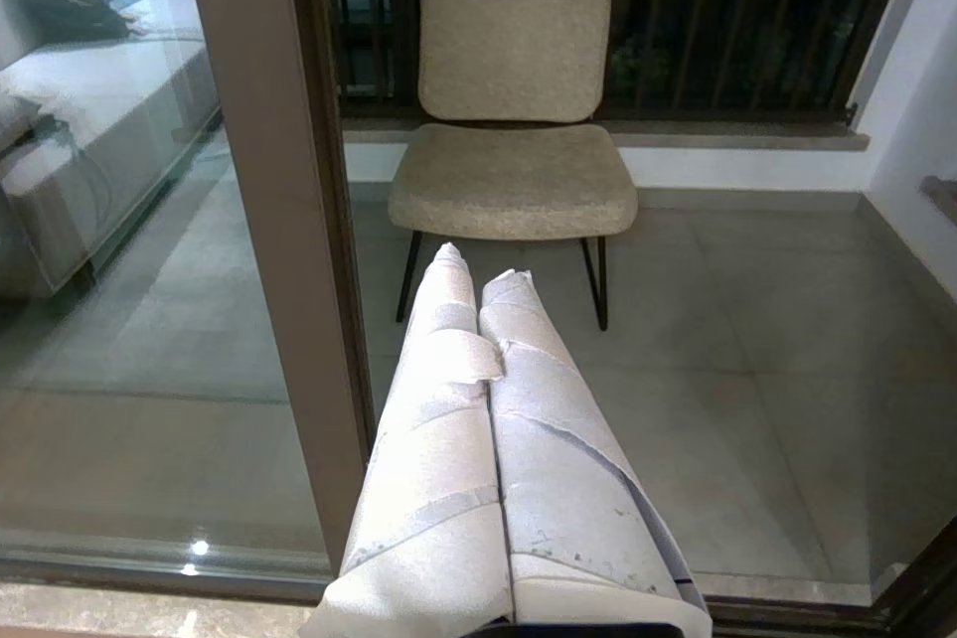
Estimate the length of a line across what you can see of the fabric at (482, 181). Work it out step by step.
True size ≈ 63.3 cm
Edges: (394, 181), (632, 183)
Size in pixels = √((632 - 394)² + (183 - 181)²) = 238 px
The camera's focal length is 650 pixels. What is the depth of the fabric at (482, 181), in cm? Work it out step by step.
Distance = focal length × true size / size in pixels = 650 × 63.3 / 238 = 172.9 cm
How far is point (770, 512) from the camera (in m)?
1.438
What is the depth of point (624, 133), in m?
2.243
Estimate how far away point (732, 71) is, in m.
2.182
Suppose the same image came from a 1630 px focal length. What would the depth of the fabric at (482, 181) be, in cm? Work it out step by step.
Distance = focal length × true size / size in pixels = 1630 × 63.3 / 238 = 433.5 cm
